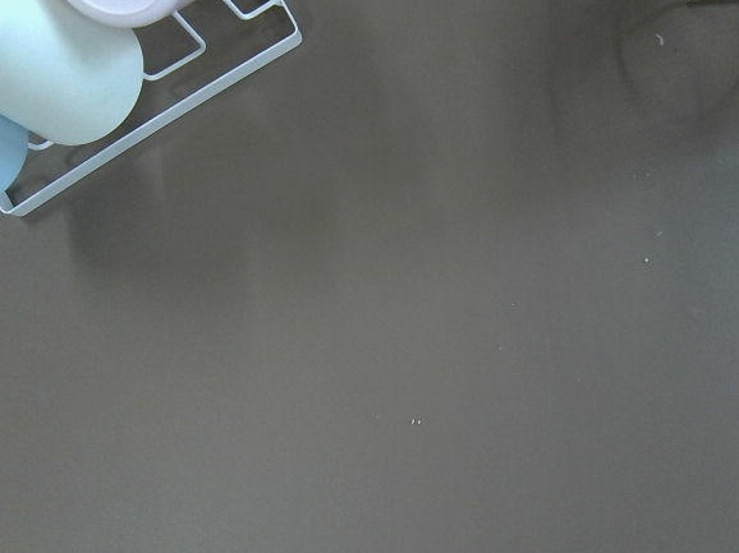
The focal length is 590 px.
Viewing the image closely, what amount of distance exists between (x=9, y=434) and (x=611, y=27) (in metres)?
0.477

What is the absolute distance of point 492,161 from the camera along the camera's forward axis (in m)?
0.377

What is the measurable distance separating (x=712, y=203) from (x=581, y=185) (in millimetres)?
80

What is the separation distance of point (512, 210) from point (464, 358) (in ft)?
0.323

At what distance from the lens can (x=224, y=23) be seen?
1.299 ft

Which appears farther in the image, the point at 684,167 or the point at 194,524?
the point at 194,524

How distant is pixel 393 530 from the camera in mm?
376

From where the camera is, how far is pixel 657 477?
0.360 metres

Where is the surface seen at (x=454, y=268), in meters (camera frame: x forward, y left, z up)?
(0.377, -0.054, 0.005)

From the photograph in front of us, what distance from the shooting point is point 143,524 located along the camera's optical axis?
39.3cm

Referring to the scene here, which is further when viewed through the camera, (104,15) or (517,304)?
(517,304)

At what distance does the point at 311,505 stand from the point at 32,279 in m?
0.241

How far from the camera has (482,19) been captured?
381 millimetres

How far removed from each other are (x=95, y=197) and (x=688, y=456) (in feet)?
1.364

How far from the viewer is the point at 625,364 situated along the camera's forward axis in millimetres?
365

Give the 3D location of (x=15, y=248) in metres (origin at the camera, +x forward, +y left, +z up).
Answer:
(0.408, 0.240, 0.019)

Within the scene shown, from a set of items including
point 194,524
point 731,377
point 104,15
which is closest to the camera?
point 104,15

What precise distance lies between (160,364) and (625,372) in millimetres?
298

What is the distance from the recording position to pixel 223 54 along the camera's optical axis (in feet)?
1.298

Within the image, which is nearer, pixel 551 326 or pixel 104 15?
pixel 104 15

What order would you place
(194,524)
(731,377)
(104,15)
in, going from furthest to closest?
(194,524) → (731,377) → (104,15)

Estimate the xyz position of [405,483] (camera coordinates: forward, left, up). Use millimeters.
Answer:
(376, -23, -132)

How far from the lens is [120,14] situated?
0.844 feet
